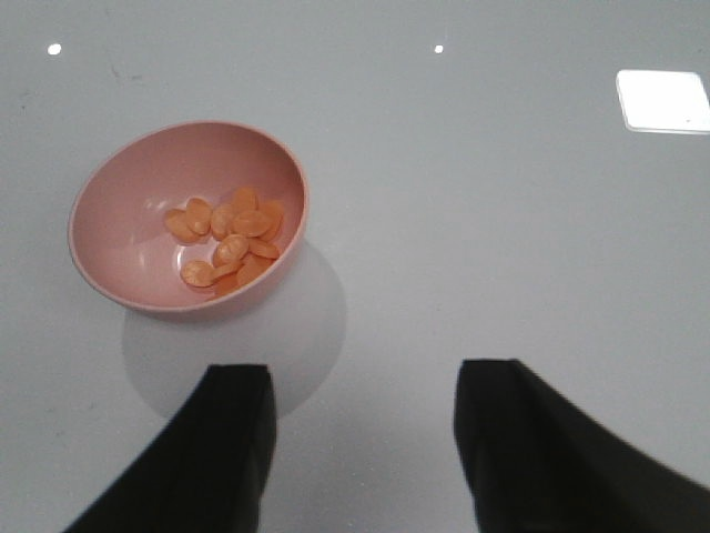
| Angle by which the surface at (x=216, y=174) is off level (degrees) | 61 |
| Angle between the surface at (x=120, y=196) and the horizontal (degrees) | 61 |
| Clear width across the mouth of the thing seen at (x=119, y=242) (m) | 0.130 |
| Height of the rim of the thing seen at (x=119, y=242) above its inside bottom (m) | 0.051 |
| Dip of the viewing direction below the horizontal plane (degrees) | 59 |
